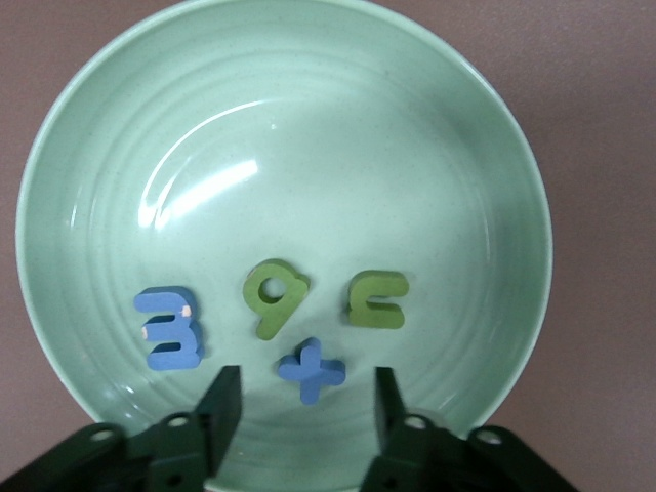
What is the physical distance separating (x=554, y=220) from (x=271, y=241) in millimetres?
119

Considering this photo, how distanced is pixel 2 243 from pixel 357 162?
16.0cm

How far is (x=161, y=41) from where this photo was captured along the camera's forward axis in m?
0.134

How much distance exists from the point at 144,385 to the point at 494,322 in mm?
157

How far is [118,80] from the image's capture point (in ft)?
0.456

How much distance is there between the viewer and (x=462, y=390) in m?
0.169

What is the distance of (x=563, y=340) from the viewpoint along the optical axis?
180 mm

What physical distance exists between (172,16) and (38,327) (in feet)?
0.412

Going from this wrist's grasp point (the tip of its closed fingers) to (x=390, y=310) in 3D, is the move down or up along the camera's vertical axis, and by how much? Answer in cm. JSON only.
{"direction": "up", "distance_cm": 3.7}

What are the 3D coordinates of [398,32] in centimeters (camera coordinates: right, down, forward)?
(2.2, -7.0, 12.7)

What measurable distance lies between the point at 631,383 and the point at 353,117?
178mm

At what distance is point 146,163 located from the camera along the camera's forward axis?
6.28 inches

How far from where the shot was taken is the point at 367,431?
18.2 cm

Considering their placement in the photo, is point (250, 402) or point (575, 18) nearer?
point (575, 18)

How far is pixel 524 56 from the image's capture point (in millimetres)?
152

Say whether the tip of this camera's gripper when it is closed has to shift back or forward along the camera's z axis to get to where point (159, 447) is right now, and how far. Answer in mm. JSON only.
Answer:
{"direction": "back", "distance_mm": 62}

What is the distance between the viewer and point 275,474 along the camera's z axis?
0.593 ft

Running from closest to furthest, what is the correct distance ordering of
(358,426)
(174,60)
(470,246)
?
(174,60) < (470,246) < (358,426)

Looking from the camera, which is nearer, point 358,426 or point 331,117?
point 331,117

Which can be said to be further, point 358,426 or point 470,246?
point 358,426

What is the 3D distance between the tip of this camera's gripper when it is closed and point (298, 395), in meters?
0.021

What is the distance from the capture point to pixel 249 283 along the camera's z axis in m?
0.166

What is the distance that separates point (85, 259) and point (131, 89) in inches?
2.86

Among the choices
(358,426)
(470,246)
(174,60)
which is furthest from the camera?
(358,426)

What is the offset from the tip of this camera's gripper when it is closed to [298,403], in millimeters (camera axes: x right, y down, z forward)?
(-5, 9, 21)

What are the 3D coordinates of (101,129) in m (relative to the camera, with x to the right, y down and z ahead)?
(-0.087, -0.046, 0.149)

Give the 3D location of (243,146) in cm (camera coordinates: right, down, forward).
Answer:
(-3.5, -4.2, 15.8)
